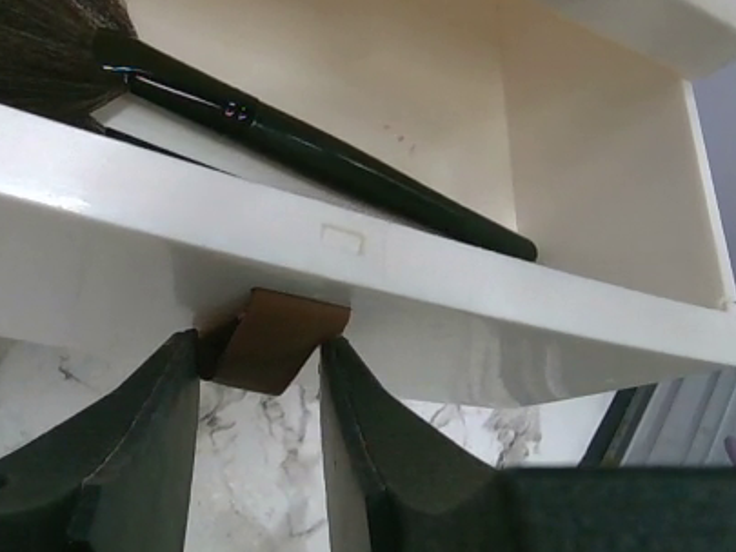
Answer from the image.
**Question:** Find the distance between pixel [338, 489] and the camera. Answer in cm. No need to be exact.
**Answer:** 10 centimeters

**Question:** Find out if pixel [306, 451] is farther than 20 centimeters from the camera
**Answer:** yes

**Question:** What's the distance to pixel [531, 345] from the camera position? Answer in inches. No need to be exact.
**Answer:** 6 inches

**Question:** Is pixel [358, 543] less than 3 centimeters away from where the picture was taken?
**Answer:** no

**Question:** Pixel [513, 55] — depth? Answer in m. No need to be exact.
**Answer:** 0.27 meters

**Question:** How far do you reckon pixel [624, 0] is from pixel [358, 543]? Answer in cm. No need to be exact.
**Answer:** 15 centimeters

